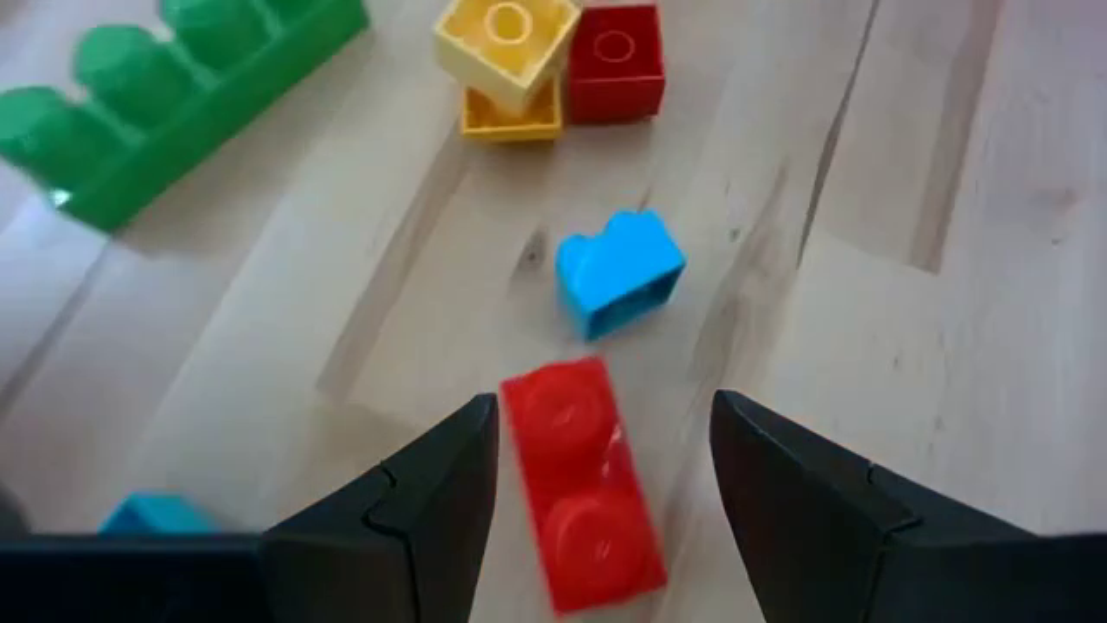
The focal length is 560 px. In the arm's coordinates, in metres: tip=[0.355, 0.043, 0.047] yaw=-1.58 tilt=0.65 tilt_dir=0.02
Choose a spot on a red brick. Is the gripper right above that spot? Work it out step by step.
Red brick: pixel (580, 485)
Going straight down, the gripper lands at: (603, 429)
Gap right in the image ≈ -0.005 m
Gap up in the image ≈ -0.013 m
Image right, in the arm's axes = (cos(yaw), sin(yaw)) = (cos(-1.58), sin(-1.58)) = (-0.009, -1.000)
Image up, in the arm's axes = (-sin(yaw), cos(yaw)) = (1.000, -0.009)
Move = gap right * image right + gap up * image up = -0.005 * (-0.009, -1.000) + (-0.013) * (1.000, -0.009) = (-0.013, 0.005) m
Target = tip + move = (0.355, 0.043) + (-0.013, 0.005) = (0.342, 0.048) m
Length of the move = sqrt((-0.013)^2 + 0.005^2) = 0.014 m
Lined up (within 0.02 m)? 0.014 < 0.02, so yes
